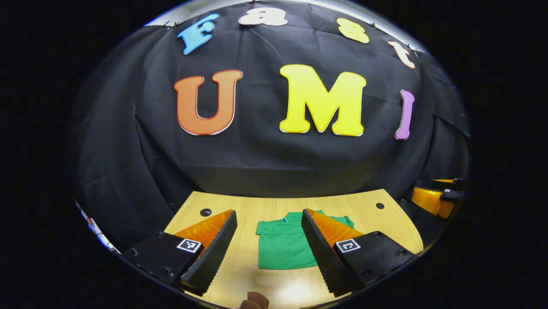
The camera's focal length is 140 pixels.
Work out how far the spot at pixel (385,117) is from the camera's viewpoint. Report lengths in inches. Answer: 17.1
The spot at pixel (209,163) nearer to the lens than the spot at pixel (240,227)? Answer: no
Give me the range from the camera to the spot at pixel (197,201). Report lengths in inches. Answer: 20.9
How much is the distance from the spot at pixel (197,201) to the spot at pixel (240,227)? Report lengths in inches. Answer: 10.1
